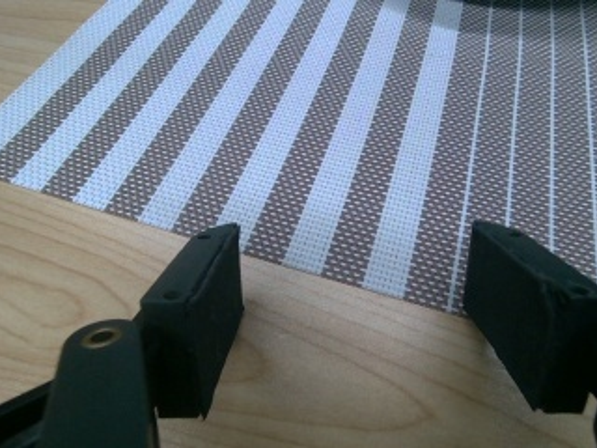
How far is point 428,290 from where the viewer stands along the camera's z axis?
10.8 cm

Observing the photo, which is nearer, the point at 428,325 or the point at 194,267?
the point at 194,267

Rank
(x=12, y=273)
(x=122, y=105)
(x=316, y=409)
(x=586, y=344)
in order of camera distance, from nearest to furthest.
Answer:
(x=586, y=344) → (x=316, y=409) → (x=12, y=273) → (x=122, y=105)

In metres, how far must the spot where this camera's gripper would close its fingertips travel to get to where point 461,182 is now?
0.044

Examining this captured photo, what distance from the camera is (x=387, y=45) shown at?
0.524ft

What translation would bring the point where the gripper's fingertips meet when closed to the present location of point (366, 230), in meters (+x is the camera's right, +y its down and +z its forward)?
(0.005, -0.005, 0.006)

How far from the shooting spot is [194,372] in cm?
6.7

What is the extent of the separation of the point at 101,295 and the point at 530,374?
102mm

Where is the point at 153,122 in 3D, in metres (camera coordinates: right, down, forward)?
(-0.050, -0.035, 0.143)

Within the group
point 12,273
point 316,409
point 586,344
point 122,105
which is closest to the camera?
point 586,344

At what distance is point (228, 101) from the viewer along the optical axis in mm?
146

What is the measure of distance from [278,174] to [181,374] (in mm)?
75

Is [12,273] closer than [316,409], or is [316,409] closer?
[316,409]

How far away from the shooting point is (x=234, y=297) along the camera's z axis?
90 millimetres

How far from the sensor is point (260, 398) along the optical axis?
0.316 ft

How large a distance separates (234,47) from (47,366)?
126 millimetres

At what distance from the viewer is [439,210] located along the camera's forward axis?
0.120 metres

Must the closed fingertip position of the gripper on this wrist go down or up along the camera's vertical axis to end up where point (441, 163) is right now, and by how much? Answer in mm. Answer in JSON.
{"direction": "up", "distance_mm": 26}

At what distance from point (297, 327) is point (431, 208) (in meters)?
0.054

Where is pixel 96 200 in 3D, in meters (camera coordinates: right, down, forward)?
(-0.061, -0.007, 0.126)

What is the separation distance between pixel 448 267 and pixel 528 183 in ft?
0.137

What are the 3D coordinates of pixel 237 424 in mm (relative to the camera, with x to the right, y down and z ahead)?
(-14, 46, 94)

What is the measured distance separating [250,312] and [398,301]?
0.039m

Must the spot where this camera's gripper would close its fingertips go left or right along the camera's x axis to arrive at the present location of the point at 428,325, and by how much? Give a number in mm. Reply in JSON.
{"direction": "right", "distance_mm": 19}

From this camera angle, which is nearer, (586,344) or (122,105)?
(586,344)

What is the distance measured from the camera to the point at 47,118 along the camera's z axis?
0.477 feet

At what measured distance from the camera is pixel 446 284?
10.8 cm
